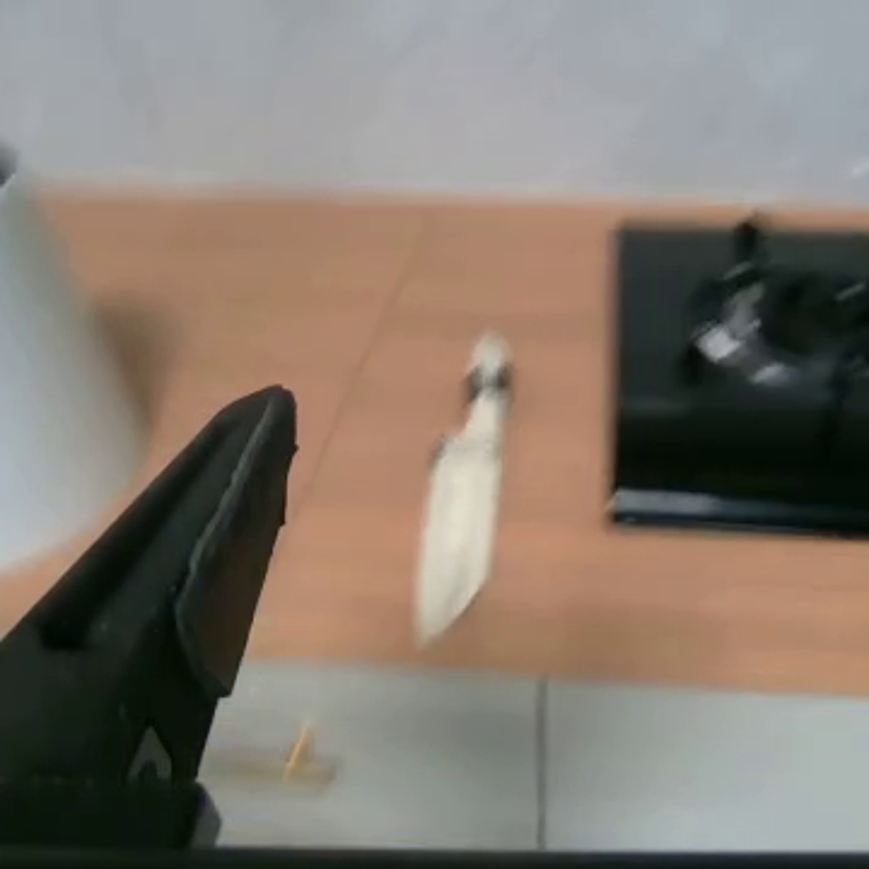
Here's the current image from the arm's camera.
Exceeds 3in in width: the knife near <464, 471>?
no
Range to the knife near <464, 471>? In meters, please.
0.462m
